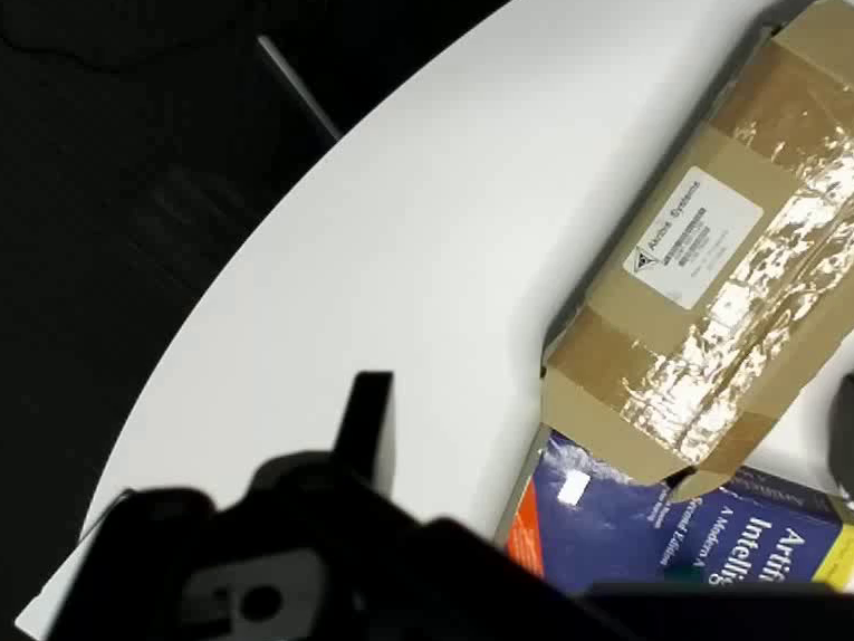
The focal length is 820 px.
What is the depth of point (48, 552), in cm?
176.4
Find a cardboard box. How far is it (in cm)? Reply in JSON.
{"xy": [844, 147], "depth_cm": 46.2}
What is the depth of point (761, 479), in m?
0.601
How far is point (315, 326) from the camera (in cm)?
61.0
